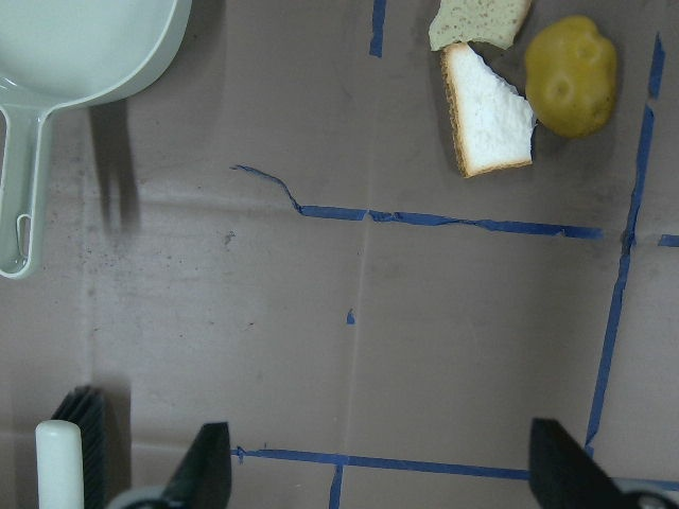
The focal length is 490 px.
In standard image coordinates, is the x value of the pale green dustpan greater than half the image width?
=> no
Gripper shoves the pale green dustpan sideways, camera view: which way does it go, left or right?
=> left
